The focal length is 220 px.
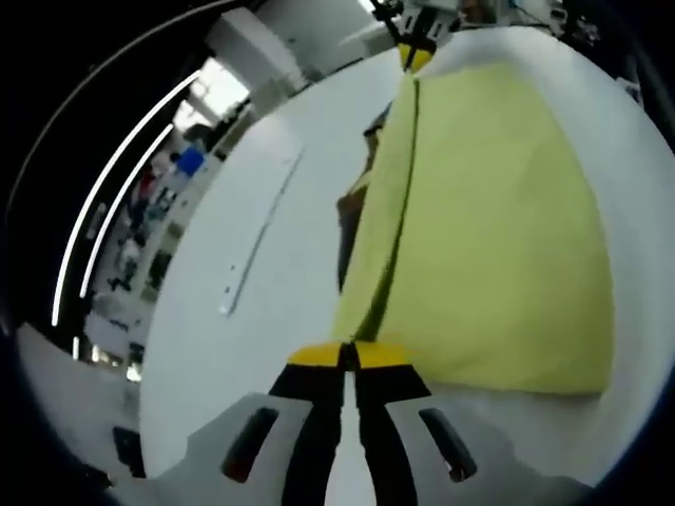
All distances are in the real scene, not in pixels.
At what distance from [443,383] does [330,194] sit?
8.05 inches

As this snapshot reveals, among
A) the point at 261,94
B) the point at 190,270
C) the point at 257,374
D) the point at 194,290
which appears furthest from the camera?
the point at 261,94

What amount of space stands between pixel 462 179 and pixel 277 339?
20.1 centimetres

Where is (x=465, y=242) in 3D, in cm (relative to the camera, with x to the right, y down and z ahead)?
(7.3, -0.2, 12.4)

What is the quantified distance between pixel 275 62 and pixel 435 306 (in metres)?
4.19

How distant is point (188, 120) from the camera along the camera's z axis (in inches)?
149.29

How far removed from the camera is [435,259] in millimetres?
131

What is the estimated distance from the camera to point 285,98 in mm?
2086

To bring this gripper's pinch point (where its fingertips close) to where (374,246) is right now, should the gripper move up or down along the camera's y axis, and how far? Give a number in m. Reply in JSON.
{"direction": "up", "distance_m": 0.051}

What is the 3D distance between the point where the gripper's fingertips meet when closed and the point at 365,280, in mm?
37

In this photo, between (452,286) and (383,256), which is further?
(383,256)

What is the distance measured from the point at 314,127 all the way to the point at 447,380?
0.42m

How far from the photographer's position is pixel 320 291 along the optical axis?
18.1cm

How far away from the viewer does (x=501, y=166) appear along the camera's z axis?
133mm

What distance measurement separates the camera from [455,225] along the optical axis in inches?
5.24

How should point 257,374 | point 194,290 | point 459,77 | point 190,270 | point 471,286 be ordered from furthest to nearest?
point 190,270 → point 194,290 → point 459,77 → point 257,374 → point 471,286

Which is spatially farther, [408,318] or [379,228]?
[379,228]

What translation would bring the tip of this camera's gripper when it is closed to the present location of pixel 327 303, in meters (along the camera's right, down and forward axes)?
(-0.013, -0.007, 0.047)

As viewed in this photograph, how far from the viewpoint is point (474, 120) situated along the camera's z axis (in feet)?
0.53

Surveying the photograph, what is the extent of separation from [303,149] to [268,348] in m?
0.31

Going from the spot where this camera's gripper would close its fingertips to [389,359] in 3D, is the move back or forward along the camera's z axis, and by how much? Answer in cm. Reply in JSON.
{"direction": "back", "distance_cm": 3.6}

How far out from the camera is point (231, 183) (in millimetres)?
525

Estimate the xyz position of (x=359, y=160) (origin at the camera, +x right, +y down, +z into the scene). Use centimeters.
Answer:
(1.4, -9.7, 24.0)

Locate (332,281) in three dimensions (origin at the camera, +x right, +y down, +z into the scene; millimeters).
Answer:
(-11, 28, 179)

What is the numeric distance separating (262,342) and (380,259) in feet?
0.46

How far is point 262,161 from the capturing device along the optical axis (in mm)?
451
